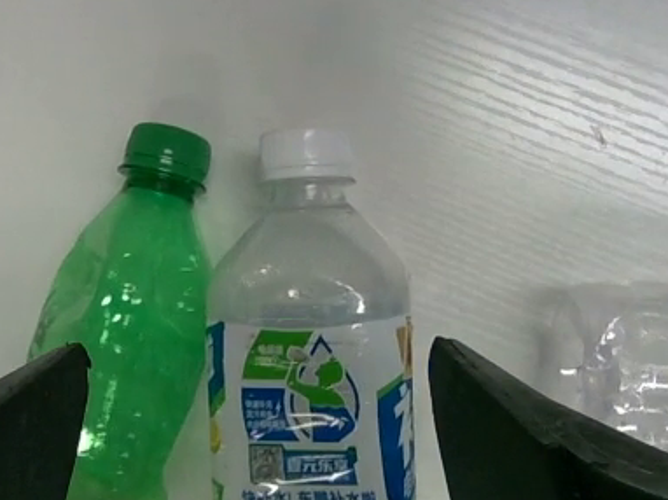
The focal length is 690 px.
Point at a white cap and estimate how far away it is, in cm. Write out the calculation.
Location: (296, 154)
Edge pixels: (261, 155), (352, 153)
Size in pixels = √((352 − 261)² + (155 − 153)²) = 91 px
Actual size ≈ 2.9 cm
Distance = focal length × actual size ÷ size in pixels = 690 × 2.9 ÷ 91 = 22.0 cm
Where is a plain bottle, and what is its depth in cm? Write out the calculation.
Location: (310, 291)
Edge pixels: (212, 409), (410, 405)
Size in pixels = √((410 − 212)² + (409 − 405)²) = 198 px
Actual size ≈ 5.9 cm
Distance = focal length × actual size ÷ size in pixels = 690 × 5.9 ÷ 198 = 20.6 cm
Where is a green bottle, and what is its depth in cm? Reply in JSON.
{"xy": [128, 294], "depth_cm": 22.7}
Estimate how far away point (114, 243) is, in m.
0.237
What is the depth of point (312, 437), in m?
0.201
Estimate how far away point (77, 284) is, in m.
0.237
